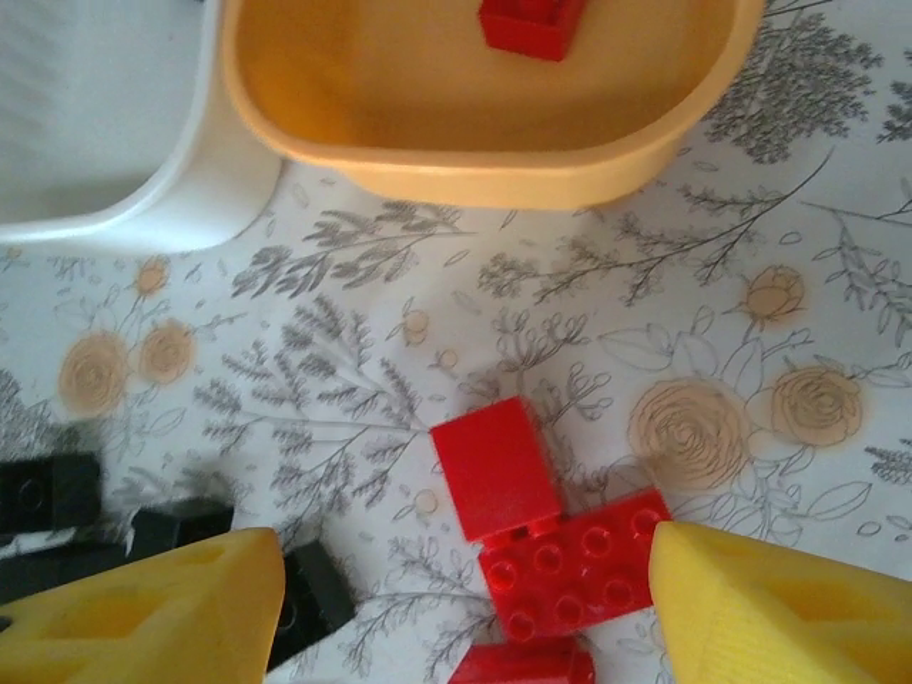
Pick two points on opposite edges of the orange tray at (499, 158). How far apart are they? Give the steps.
Actual span ≈ 14.1 cm
Edge pixels: (235, 105), (713, 105)
Span in the image = 713 − 235 = 478 px
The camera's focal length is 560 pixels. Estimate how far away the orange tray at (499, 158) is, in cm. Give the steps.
Depth = focal length × actual span / span in the image = 560 × 14.1 / 478 = 16.5 cm
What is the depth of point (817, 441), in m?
0.179
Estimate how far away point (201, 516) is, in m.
0.212
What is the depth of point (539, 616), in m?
0.174
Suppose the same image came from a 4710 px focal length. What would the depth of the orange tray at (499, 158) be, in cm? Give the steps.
Depth = focal length × actual span / span in the image = 4710 × 14.1 / 478 = 138.9 cm
